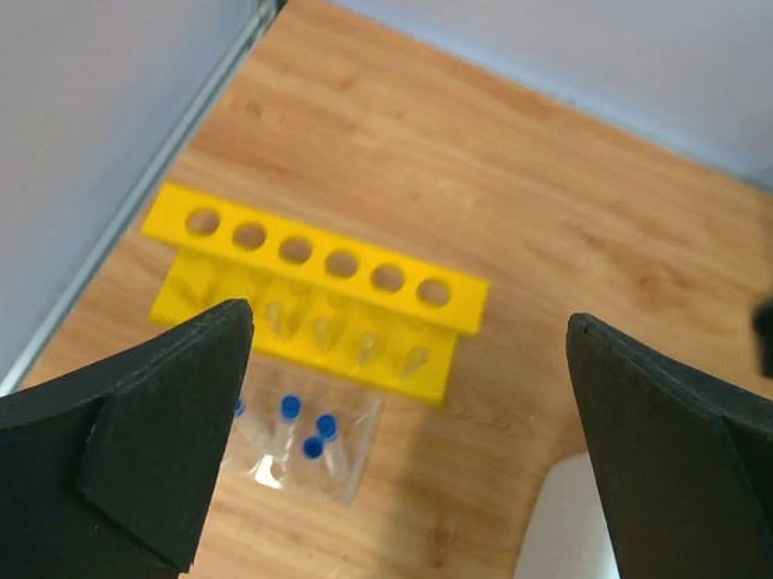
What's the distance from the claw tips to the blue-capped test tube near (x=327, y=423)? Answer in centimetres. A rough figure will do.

The gap is 21 centimeters.

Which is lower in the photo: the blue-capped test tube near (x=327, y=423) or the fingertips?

The blue-capped test tube near (x=327, y=423) is lower in the photo.

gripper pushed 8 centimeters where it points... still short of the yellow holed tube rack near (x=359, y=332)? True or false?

true

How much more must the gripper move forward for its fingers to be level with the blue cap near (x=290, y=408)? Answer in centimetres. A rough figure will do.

6 centimeters along the approach axis.

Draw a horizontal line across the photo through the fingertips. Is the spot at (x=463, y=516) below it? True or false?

True.

